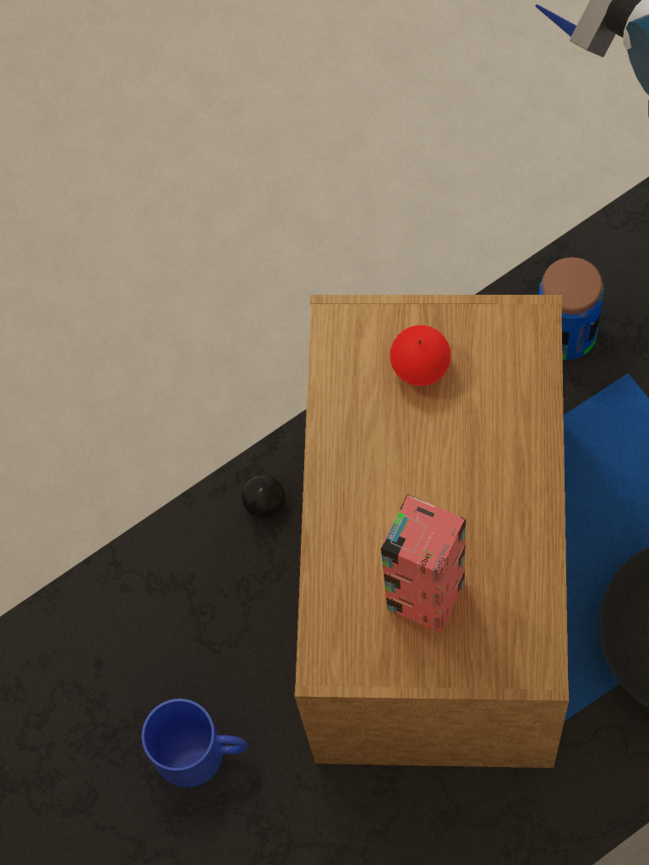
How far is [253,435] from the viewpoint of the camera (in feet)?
11.181

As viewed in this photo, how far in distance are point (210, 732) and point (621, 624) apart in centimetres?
53.8

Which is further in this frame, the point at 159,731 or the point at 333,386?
the point at 159,731

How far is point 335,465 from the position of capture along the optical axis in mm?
2119

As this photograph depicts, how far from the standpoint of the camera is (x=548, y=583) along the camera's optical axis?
2049mm

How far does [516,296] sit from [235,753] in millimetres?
664

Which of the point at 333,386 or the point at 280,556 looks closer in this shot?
the point at 333,386

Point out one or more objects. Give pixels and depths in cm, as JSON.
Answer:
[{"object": "jar", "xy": [575, 302], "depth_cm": 237.6}, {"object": "mug", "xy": [186, 742], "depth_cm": 233.8}]

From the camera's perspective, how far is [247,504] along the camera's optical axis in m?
2.416

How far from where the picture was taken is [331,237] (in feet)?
11.667

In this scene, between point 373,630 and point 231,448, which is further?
point 231,448

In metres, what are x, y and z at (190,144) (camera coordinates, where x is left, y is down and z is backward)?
(0.263, -0.566, -3.656)

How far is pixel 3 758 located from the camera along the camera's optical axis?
235.0 cm

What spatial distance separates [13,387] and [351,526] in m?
1.530

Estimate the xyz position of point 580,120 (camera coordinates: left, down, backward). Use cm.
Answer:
(-50.0, -60.8, -362.1)

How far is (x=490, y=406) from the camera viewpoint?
2.134m

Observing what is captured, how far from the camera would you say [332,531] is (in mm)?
2088

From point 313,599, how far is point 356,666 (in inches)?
3.59
